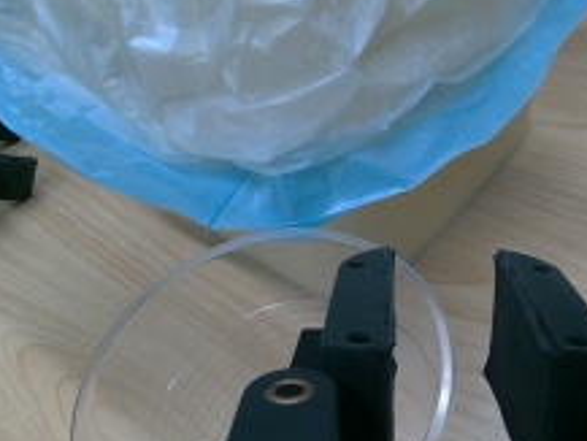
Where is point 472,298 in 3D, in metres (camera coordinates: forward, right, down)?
(0.214, 0.067, 0.030)

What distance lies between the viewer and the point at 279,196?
0.484 feet

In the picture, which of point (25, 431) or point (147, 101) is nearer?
point (147, 101)

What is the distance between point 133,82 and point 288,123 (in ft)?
0.152

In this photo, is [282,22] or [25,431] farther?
[25,431]

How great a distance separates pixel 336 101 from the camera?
0.139 m

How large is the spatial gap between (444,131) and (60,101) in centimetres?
12.2

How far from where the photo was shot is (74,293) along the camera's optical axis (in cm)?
28.0

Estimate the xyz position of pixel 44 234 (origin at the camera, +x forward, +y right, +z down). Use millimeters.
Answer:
(316, -121, 7)

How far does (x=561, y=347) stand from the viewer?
0.070 meters

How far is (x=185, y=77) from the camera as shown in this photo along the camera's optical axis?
0.137m

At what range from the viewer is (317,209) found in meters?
0.147

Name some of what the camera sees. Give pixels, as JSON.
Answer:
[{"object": "cup", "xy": [231, 353]}]

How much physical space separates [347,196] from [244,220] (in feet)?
0.087

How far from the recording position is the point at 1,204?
34.4 cm

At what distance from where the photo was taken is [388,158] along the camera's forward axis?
6.01 inches

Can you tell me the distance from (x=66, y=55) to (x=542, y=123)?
20.2cm

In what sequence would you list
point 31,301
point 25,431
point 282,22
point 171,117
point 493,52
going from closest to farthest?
1. point 282,22
2. point 171,117
3. point 493,52
4. point 25,431
5. point 31,301
